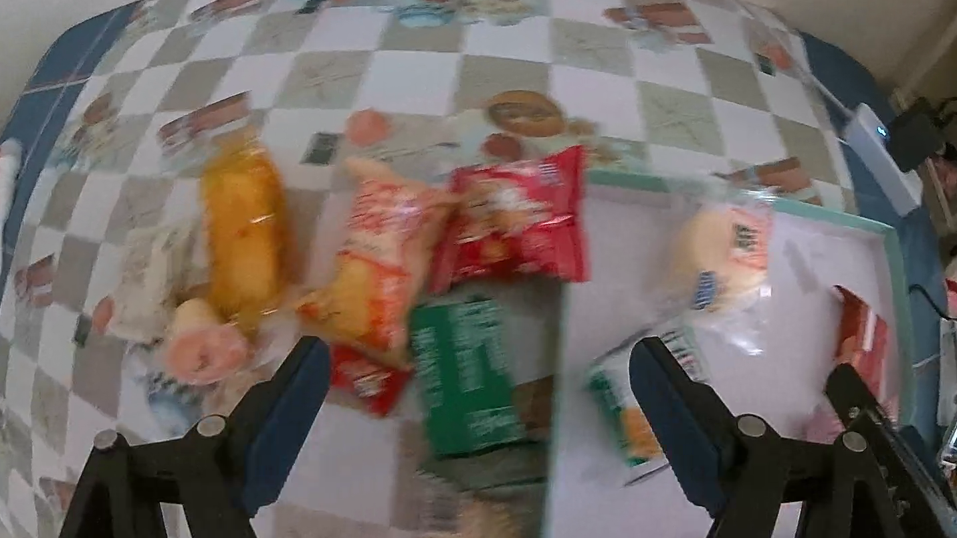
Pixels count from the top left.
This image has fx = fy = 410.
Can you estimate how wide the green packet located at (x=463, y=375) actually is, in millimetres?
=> roughly 40 mm
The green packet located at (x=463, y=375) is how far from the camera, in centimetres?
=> I'd estimate 17.5 cm.
